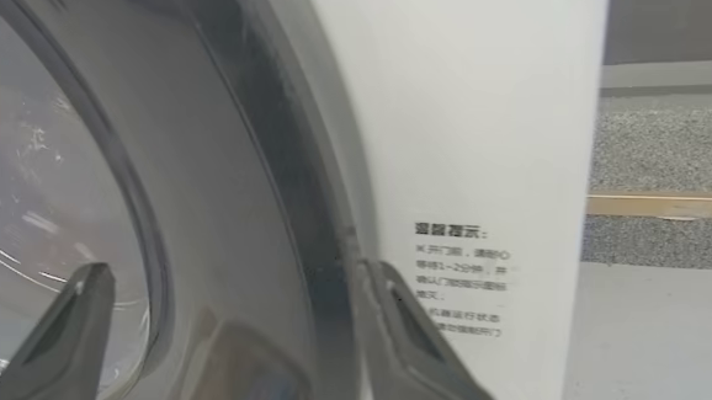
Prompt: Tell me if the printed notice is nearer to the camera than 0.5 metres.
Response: yes

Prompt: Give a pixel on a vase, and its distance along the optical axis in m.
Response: not in view

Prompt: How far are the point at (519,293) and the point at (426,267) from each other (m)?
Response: 0.030 metres

